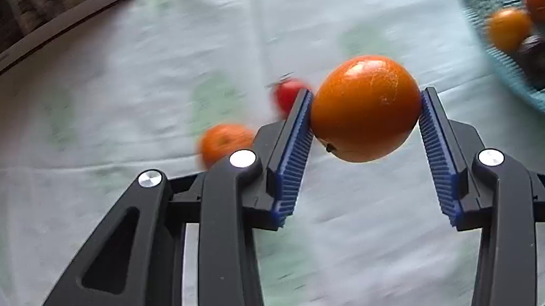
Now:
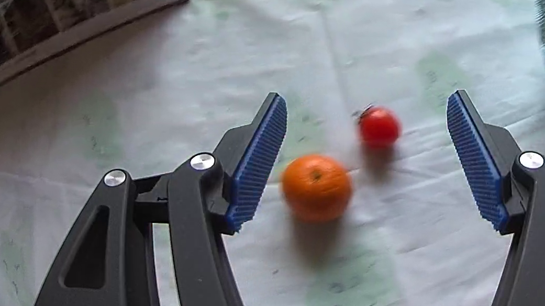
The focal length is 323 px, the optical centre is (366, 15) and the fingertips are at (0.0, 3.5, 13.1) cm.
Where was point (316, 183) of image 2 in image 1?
[221, 148]
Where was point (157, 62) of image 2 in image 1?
[107, 52]
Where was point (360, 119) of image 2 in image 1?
[275, 90]
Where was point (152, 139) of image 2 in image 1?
[100, 121]
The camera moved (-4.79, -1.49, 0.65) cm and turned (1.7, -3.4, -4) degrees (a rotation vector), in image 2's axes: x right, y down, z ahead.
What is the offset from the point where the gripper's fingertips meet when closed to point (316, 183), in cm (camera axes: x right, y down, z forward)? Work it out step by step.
Match in image 1: (221, 148)
Lens distortion: too large to triangulate
Estimated depth ≈ 15.1 cm
Right of the camera ≈ -2.7 cm
Down from the camera ≈ 8.8 cm
From the fingertips = (right, down, depth) − fingertips = (-2.7, 8.8, 15.1) − (0.0, 3.5, 13.1) = (-2.7, 5.3, 2.0) cm
Would the fingertips close on that exact spot? no
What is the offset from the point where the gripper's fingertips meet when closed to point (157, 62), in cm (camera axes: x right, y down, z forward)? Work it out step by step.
Match in image 1: (107, 52)
Lens distortion: too large to triangulate
Estimated depth ≈ 22.6 cm
Right of the camera ≈ -17.4 cm
Down from the camera ≈ 3.9 cm
From the fingertips = (right, down, depth) − fingertips = (-17.4, 3.9, 22.6) − (0.0, 3.5, 13.1) = (-17.4, 0.4, 9.5) cm
Would the fingertips close on that exact spot? no
